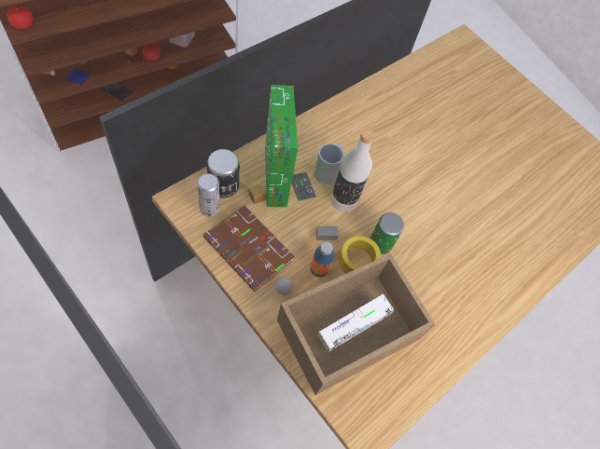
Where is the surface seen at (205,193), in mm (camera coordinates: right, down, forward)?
(-229, -76, 1324)

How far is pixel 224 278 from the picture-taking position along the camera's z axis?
4.442 ft

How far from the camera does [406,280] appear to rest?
127.4 cm

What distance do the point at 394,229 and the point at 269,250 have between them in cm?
32.3

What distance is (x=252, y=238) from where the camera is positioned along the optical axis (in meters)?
1.396

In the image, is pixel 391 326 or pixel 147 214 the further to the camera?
pixel 147 214

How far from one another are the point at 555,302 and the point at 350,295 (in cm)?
154.1

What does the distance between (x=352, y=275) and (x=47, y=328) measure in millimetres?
1454

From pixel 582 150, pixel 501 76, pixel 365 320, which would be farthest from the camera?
pixel 501 76

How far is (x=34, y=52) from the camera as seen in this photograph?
85.47 inches

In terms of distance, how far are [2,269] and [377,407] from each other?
1731 millimetres

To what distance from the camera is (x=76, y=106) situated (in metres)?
2.463

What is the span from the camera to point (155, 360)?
2.143 metres

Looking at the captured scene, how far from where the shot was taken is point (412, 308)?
1.280 m

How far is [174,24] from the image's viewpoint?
7.655 ft

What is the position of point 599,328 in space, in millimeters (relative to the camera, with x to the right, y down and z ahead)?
(1387, 483, 2423)

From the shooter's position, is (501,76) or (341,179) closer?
(341,179)

